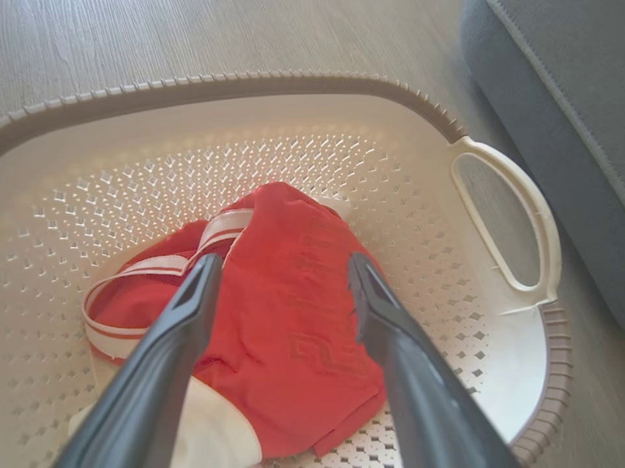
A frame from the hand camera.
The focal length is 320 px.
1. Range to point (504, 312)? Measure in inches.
8.0in
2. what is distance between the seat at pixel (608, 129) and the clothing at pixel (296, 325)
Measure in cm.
36.4cm
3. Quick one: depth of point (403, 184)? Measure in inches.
9.5in
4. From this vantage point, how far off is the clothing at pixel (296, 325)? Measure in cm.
22.7cm
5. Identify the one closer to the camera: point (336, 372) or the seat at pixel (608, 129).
point (336, 372)
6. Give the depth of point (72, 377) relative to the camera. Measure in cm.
20.6cm
